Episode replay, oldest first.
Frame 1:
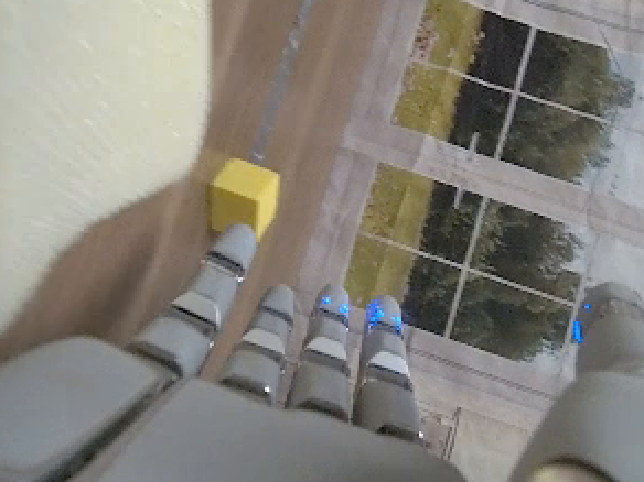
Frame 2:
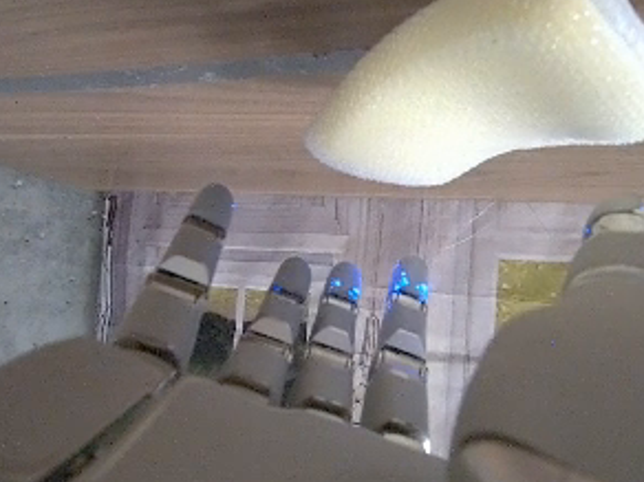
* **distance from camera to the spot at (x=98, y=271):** 652 mm.
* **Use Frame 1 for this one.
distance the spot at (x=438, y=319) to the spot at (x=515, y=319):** 87 mm.
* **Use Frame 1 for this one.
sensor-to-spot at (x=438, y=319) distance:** 533 mm.
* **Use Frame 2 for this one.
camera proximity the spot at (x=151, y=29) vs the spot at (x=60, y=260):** The spot at (x=151, y=29).
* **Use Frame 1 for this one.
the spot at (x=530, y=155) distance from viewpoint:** 545 mm.
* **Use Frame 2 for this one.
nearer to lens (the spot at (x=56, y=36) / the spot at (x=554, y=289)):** The spot at (x=56, y=36).
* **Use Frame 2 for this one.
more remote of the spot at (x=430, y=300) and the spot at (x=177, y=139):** The spot at (x=430, y=300).
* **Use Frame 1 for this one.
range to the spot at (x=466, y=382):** 520 mm.
